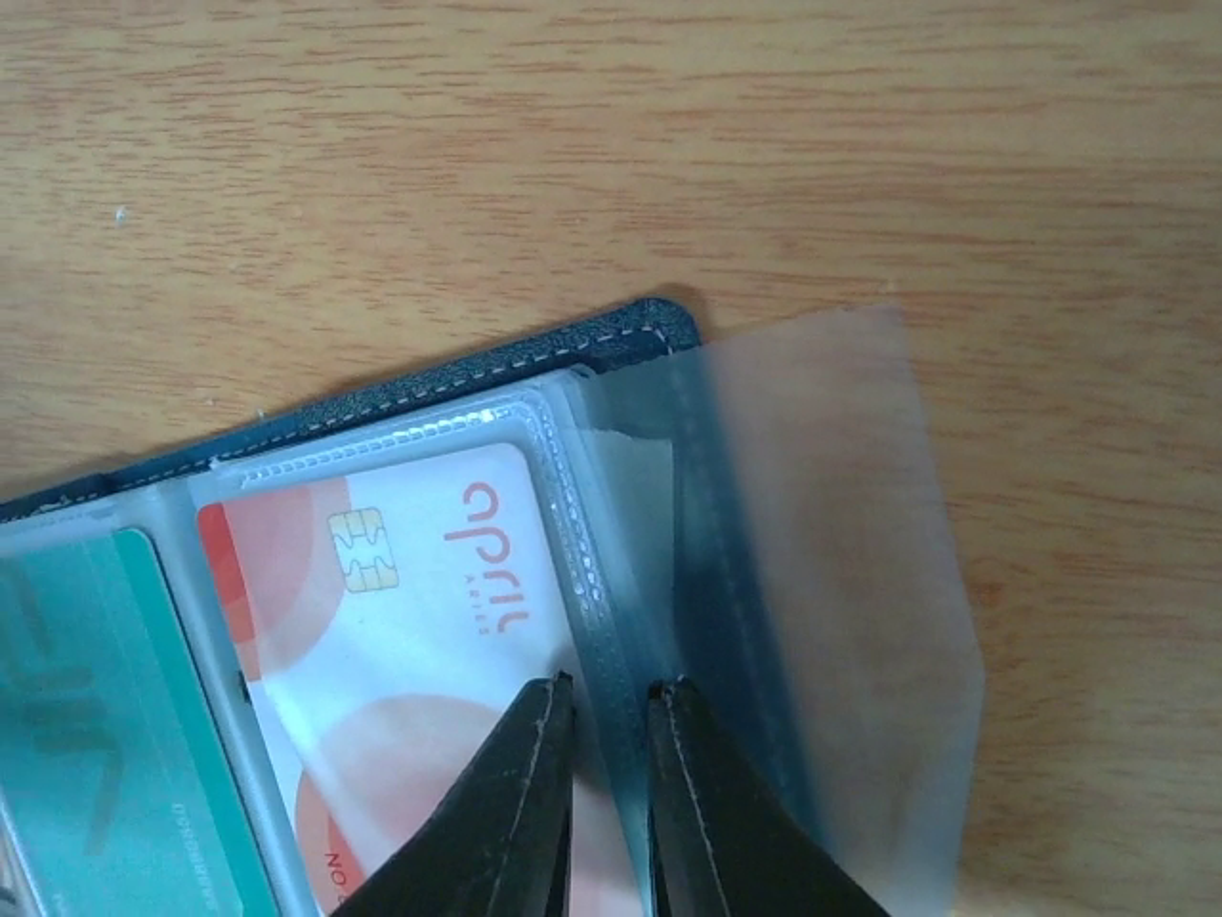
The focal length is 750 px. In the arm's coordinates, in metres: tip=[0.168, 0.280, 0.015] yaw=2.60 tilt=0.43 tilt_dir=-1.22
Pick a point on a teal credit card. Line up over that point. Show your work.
Teal credit card: pixel (117, 782)
Spot straight below the gripper: (610, 719)
Error right in the picture ≈ -0.087 m
Error up in the picture ≈ -0.027 m
Picture right, in the arm's axes = (cos(yaw), sin(yaw)) = (cos(2.60), sin(2.60)) = (-0.857, 0.516)
Picture up, in the arm's axes = (-sin(yaw), cos(yaw)) = (-0.516, -0.857)
Move = error right × picture right + error up × picture up = -0.087 × (-0.857, 0.516) + (-0.027) × (-0.516, -0.857) = (0.088, -0.022) m
New position = tip + move = (0.168, 0.280) + (0.088, -0.022) = (0.256, 0.258) m
Distance to move = √(0.088² + (-0.022)²) = 0.091 m
Lined up to begin with (within 0.02 m)? 0.091 ≥ 0.02, so no
